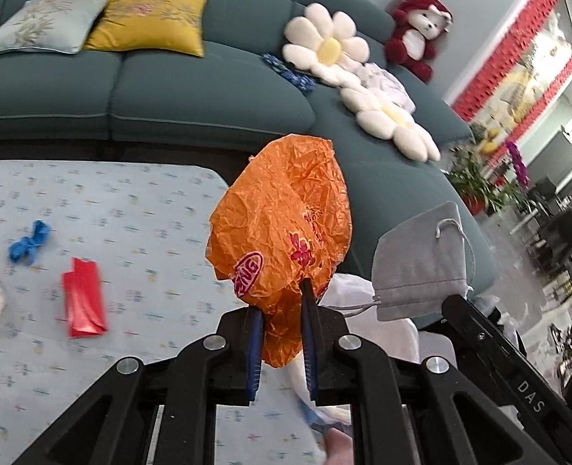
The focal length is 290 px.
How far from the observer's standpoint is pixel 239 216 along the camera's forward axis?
0.340 ft

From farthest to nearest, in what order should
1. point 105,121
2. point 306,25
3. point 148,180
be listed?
1. point 306,25
2. point 105,121
3. point 148,180

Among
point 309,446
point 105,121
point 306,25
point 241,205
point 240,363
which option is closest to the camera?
point 240,363

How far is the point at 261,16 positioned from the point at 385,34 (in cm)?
83.1

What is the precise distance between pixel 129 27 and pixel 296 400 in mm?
1098

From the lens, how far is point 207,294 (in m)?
0.383

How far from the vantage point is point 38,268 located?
0.909ft

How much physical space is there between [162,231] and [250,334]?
1.208ft

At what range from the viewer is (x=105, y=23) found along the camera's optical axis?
2.115ft

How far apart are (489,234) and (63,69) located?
3.467 metres

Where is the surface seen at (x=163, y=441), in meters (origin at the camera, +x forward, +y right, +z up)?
(0.043, -0.024, -0.043)

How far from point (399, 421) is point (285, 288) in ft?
0.199

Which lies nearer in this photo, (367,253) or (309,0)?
(367,253)

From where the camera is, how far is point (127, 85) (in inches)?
25.89

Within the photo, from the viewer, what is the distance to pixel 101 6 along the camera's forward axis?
0.653 metres

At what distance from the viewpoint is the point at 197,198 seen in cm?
47.2

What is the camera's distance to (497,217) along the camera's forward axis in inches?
115.38

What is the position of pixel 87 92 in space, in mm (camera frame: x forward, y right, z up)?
(597, -561, 385)

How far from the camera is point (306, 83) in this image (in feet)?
3.562

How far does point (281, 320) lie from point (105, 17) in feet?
3.809

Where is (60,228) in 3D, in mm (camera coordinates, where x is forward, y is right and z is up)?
(323, -326, 0)

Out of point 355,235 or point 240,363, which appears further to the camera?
point 355,235

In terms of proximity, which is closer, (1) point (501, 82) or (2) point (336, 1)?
(2) point (336, 1)
